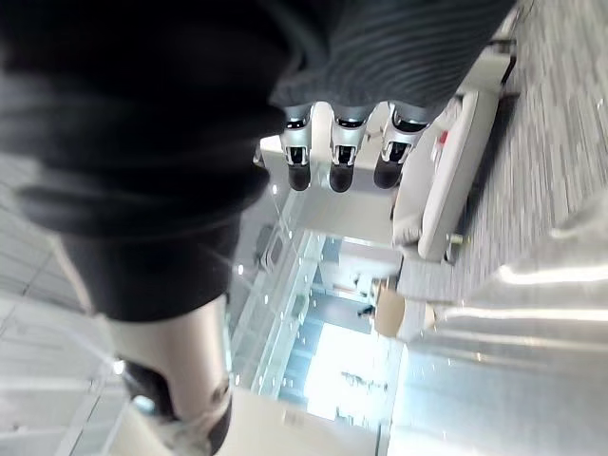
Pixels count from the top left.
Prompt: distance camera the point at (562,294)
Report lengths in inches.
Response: 8.6 in

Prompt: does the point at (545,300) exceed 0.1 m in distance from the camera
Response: Yes

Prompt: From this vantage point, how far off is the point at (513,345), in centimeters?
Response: 27.4 cm

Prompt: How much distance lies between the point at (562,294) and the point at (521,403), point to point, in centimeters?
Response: 9.9 cm

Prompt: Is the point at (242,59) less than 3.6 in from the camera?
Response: Yes

